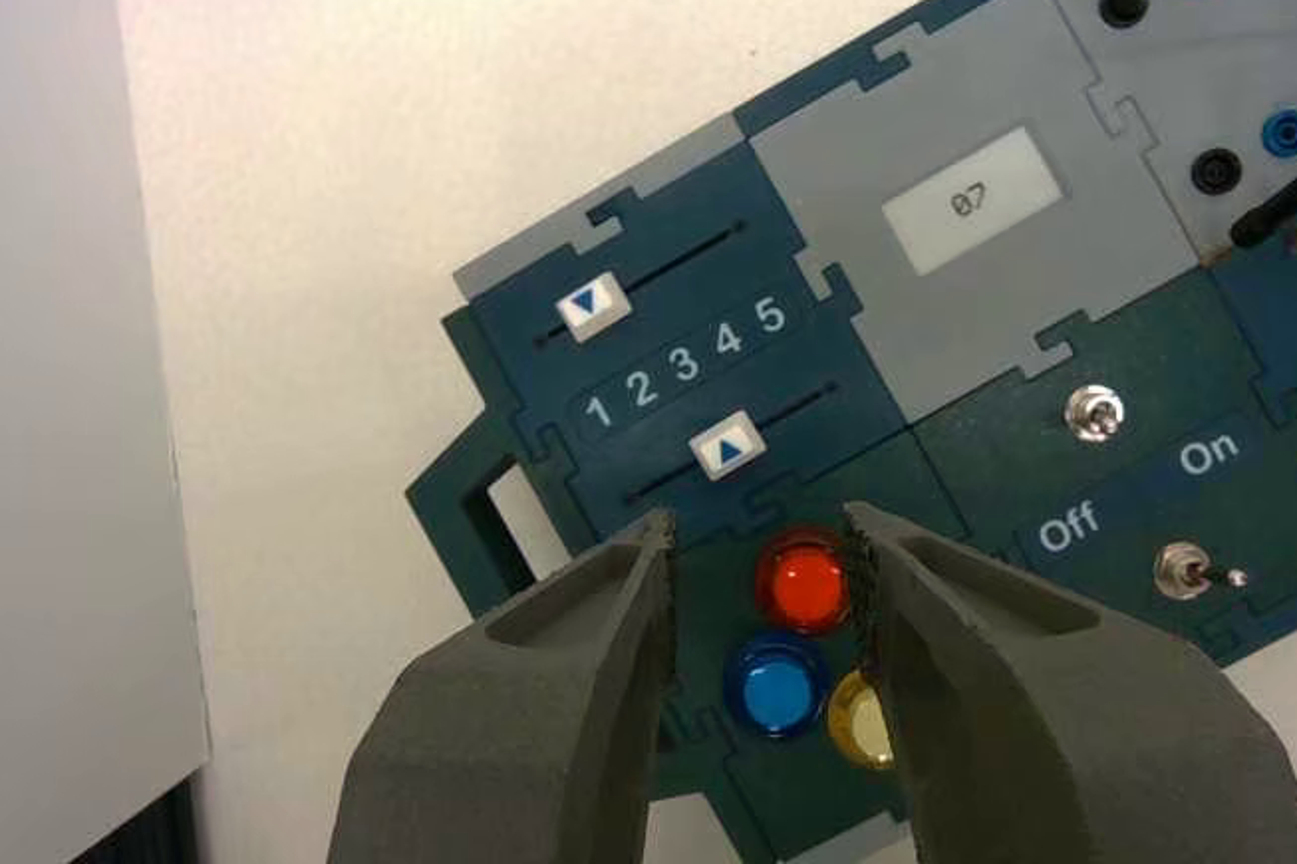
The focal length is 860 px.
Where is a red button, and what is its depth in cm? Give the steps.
Position in the image: (803, 580)
Endpoints: (802, 529), (802, 632)
Size in the image = 632 − 529 = 103 px
True size ≈ 3.0 cm
Depth = focal length × true size ÷ size in the image = 860 × 3.0 ÷ 103 = 25.0 cm
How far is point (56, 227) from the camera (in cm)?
31.7
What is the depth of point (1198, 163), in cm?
25.1
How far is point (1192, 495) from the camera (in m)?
0.26
